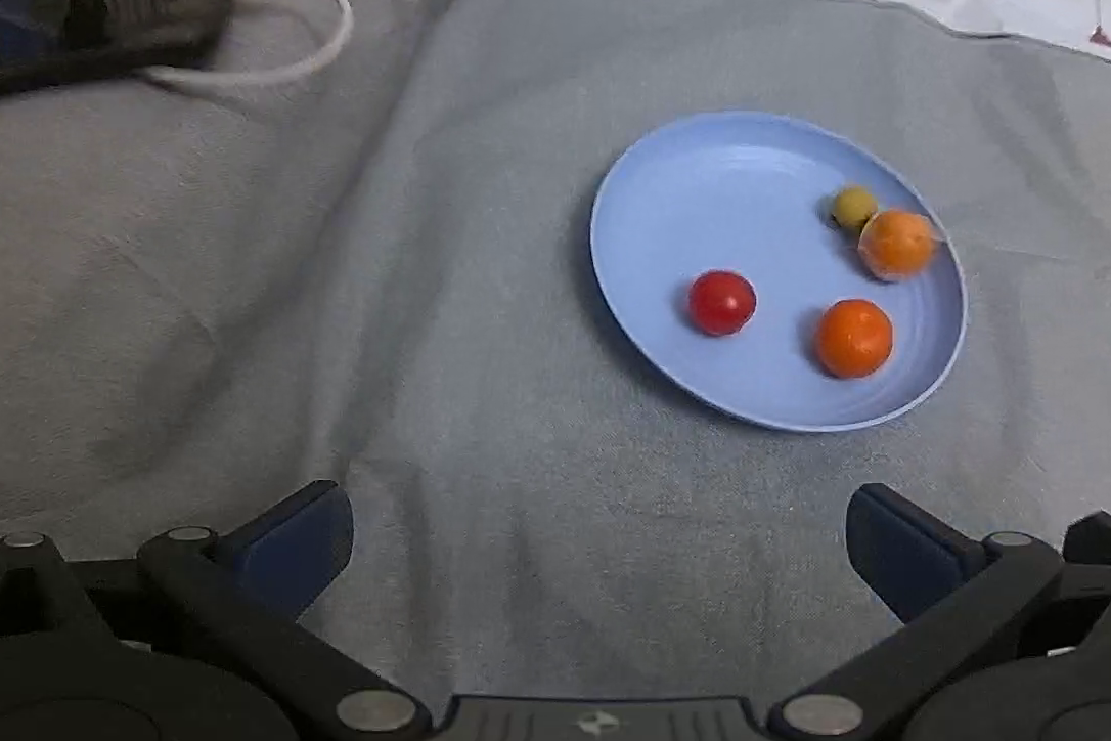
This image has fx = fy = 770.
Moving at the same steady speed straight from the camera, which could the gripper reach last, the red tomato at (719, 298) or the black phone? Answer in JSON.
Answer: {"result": "the red tomato"}
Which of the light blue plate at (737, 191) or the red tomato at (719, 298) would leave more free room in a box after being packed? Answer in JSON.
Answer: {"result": "the red tomato"}
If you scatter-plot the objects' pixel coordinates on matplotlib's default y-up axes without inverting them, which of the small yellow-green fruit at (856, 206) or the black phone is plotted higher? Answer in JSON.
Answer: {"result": "the small yellow-green fruit"}
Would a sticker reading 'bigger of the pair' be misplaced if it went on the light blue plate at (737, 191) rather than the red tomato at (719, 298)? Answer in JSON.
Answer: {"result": "no"}
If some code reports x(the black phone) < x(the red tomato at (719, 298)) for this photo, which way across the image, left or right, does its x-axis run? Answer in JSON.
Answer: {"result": "right"}
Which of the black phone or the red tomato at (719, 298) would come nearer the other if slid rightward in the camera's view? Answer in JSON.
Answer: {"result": "the black phone"}
